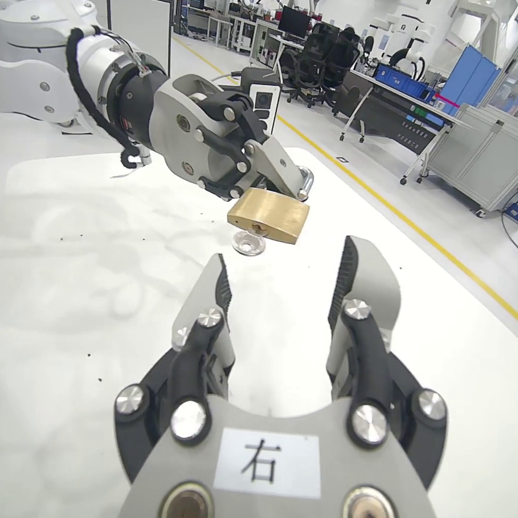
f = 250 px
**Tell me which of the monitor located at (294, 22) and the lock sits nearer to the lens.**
lock

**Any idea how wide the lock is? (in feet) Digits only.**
0.1

